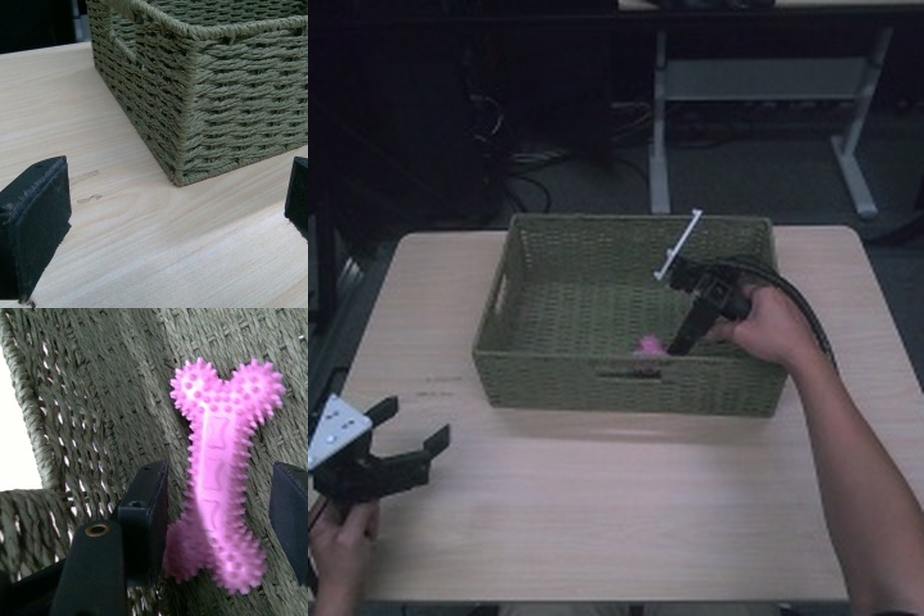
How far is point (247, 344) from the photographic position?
0.157 m

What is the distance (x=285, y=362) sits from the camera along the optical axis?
150 millimetres

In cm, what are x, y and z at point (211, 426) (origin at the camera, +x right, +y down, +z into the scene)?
(2.8, -1.7, 13.6)

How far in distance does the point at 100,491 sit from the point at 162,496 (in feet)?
0.222

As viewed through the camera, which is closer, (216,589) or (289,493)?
(289,493)

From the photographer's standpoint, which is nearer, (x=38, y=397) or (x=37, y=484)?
(x=38, y=397)

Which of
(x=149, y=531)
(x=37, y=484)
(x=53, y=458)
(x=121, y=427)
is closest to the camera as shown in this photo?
(x=149, y=531)

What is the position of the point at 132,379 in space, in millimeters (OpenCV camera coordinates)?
(-13, -52, 179)

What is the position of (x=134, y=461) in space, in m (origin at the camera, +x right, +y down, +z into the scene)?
(-0.012, 0.000, 0.179)

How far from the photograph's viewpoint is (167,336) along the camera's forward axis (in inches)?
6.80

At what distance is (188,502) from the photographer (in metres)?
0.141

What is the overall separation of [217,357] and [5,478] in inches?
6.77

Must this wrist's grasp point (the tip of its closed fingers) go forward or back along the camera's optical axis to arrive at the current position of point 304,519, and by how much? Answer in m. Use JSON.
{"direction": "back", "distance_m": 0.040}

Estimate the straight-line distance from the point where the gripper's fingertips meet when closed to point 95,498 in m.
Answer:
0.061

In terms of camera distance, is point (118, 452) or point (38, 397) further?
point (118, 452)

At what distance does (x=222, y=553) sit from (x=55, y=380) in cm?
11.9

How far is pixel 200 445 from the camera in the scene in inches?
5.43

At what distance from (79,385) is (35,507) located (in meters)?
0.091

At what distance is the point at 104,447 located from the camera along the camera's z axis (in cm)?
17.1

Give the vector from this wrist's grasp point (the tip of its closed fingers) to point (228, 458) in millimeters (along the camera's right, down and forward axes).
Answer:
(13, -8, 23)

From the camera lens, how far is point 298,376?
5.81 inches

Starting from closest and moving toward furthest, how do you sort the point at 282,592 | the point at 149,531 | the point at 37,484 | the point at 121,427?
the point at 149,531
the point at 282,592
the point at 121,427
the point at 37,484

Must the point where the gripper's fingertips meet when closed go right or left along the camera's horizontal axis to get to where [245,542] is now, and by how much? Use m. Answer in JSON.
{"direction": "right", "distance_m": 0.021}

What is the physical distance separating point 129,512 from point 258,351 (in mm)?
131

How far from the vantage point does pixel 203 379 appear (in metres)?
0.137

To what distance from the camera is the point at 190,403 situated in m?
0.139
